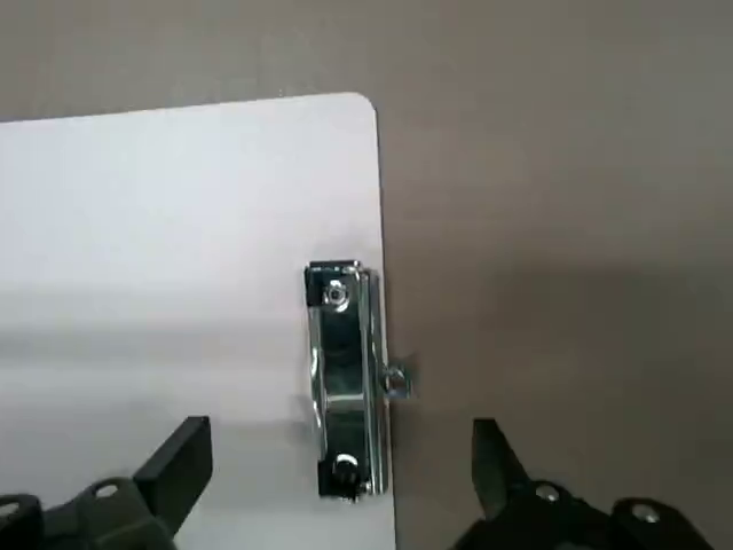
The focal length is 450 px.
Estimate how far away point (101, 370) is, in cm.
19.2
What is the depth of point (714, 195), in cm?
15.7
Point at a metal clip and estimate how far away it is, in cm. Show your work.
Position in the image: (352, 383)
Edge pixels: (353, 262), (366, 494)
Size in the image = sqrt((366 - 353)**2 + (494 - 262)**2) = 232 px
True size ~ 9.2 cm
Distance = focal length * true size / size in the image = 450 * 9.2 / 232 = 17.8 cm
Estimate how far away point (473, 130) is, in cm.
16.3
